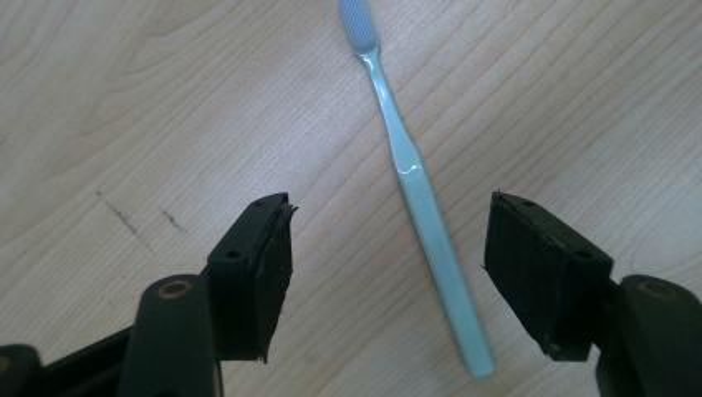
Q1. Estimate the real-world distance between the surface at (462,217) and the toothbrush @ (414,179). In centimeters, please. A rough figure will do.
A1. 3 centimetres.

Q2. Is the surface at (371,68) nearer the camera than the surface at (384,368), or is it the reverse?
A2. The surface at (371,68).

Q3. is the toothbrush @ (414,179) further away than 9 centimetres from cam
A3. Yes.

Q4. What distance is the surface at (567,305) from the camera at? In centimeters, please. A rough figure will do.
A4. 7 centimetres.

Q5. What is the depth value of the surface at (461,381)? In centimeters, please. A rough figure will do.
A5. 18 centimetres.

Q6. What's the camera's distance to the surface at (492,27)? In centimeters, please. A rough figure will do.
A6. 15 centimetres.

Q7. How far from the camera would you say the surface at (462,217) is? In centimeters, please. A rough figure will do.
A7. 17 centimetres.

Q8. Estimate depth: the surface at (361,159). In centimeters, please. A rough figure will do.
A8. 17 centimetres.

